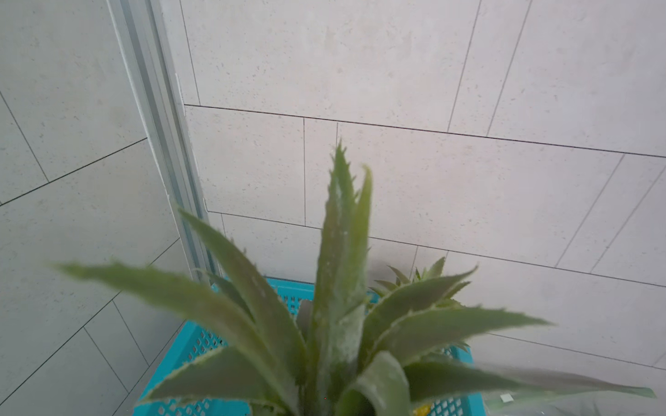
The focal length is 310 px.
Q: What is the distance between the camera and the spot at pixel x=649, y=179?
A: 0.303 metres.
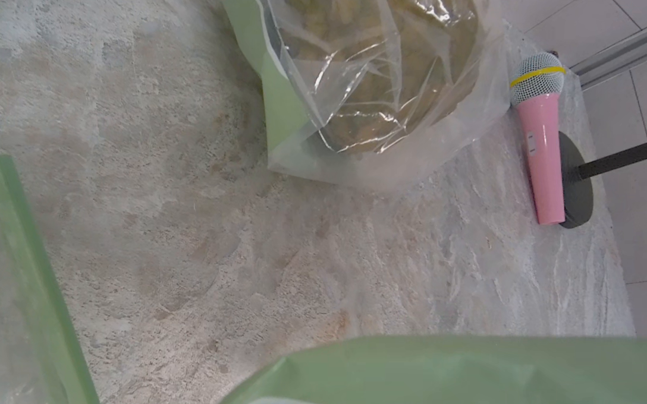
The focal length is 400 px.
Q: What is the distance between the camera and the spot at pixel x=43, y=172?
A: 0.164 metres.
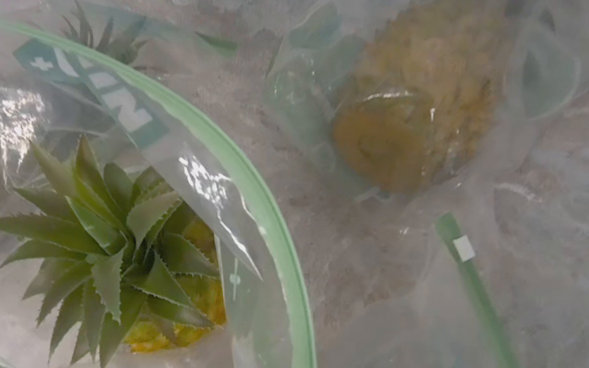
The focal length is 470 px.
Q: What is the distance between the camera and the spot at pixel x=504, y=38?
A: 0.397 metres.
